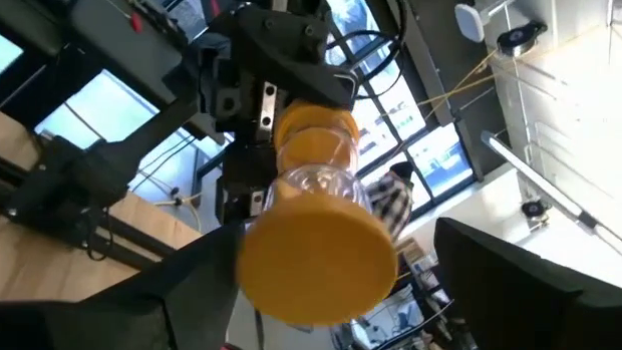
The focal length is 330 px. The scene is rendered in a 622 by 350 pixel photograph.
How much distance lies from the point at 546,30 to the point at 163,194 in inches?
168.46

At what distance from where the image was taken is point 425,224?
450.0 cm

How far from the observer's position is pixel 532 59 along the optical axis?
3.942m

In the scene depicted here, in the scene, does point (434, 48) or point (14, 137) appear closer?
point (14, 137)

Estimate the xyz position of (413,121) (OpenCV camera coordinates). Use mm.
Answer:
(1398, -724, 4372)

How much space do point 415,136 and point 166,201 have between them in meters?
3.394

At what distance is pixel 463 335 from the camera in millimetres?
2929

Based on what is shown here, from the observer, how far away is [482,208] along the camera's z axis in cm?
466.6

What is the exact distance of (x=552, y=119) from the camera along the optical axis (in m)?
4.066

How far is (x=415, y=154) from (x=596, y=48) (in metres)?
2.211

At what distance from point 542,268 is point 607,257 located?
5.437 meters

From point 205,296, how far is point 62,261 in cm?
57.7

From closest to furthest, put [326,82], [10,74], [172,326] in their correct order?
[172,326] < [326,82] < [10,74]

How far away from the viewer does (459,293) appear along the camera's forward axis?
0.091 meters

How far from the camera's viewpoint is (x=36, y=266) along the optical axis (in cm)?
47.1

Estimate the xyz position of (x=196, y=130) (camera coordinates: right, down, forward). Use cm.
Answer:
(-21.6, -8.3, 61.2)

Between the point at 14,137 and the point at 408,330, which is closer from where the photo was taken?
the point at 14,137

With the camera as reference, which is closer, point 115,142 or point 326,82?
point 326,82

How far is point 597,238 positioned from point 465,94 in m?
2.524

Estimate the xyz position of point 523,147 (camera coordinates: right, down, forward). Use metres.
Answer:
(3.216, -0.412, 4.816)

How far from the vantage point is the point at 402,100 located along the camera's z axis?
14.062 ft

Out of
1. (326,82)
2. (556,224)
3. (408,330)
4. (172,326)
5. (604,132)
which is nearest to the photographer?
(172,326)

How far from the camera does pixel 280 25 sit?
0.589 ft
